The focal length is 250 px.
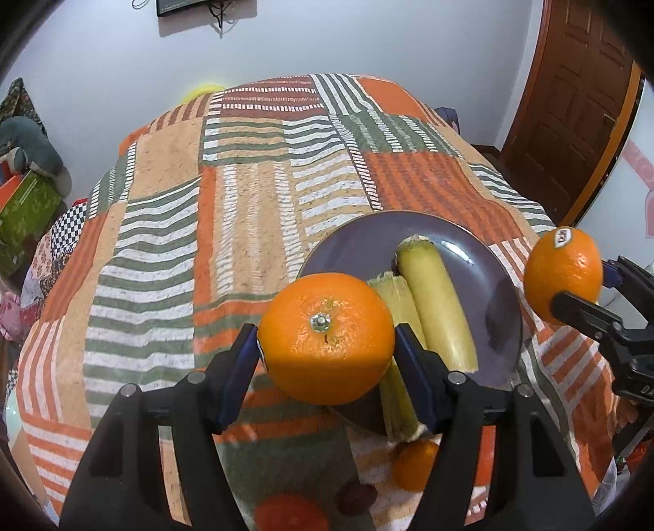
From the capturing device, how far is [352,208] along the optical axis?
0.253m

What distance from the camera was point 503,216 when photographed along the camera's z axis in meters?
0.256

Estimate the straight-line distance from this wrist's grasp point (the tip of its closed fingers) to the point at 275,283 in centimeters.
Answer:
9.3

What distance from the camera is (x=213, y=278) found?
0.667 feet

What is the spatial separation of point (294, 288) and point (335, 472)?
0.420 ft

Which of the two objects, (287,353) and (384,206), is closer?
(287,353)

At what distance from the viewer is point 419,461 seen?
4.16 inches

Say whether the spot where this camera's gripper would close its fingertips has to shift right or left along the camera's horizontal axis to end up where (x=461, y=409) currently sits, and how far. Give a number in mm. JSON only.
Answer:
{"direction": "right", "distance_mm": 39}

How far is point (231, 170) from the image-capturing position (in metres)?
0.284

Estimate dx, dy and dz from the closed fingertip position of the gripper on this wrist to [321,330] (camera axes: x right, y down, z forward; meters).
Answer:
(-0.002, -0.009, -0.036)

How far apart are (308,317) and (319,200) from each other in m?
0.191

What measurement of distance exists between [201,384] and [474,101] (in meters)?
1.968

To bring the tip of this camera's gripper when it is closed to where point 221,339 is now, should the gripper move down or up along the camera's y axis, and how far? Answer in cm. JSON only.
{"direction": "down", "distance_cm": 2.3}

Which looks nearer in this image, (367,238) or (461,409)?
(461,409)

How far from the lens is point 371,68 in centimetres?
96.5

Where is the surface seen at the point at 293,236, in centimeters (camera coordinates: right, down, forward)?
(-3.4, -2.7, 24.5)

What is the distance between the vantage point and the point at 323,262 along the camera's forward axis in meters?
0.200

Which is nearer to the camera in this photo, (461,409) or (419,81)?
(461,409)

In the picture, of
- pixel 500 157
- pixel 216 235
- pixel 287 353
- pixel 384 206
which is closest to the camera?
pixel 287 353

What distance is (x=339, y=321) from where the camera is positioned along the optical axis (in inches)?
3.82

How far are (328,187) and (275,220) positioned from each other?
71 mm

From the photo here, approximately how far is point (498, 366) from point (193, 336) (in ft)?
0.810

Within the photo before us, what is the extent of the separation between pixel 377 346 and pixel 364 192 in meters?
0.209

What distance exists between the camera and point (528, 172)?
4.570ft

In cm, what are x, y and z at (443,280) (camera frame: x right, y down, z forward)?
(8.7, 1.2, 17.4)

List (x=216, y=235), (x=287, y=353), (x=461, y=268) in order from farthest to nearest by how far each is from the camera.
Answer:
(x=216, y=235)
(x=461, y=268)
(x=287, y=353)

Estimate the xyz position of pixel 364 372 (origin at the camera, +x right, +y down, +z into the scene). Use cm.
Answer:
(1.5, 4.4, 9.4)
